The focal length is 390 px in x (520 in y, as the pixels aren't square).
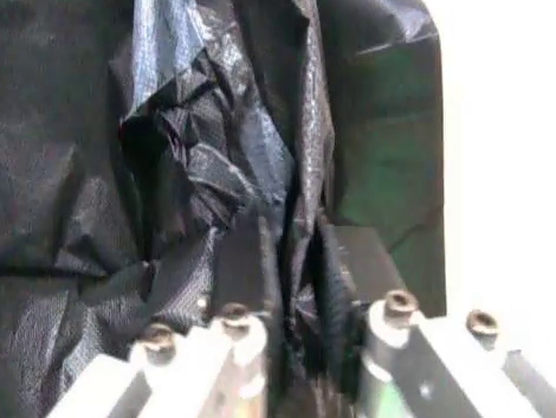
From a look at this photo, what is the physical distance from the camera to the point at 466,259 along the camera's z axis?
0.748 feet

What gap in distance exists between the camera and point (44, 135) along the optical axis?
0.514 feet

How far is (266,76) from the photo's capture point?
0.129m

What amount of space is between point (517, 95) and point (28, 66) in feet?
0.744

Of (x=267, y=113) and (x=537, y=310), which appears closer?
(x=267, y=113)

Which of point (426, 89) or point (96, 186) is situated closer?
point (426, 89)

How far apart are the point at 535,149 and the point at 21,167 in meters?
0.246

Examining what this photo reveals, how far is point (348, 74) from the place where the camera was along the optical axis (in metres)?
0.139

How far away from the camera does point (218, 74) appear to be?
0.430ft

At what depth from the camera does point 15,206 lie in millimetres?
156

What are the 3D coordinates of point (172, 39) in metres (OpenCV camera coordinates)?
(-0.037, -0.045, 0.133)

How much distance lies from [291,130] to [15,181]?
120 mm

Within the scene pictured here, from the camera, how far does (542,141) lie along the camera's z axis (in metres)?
0.206

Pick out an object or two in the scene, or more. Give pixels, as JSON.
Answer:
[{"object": "garbage bag", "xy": [211, 156]}]

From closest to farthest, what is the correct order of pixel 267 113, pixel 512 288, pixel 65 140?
pixel 267 113 → pixel 65 140 → pixel 512 288

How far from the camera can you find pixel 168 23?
5.23 inches

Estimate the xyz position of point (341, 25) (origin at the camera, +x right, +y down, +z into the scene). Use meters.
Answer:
(0.021, -0.048, 0.137)

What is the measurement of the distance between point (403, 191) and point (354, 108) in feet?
0.096
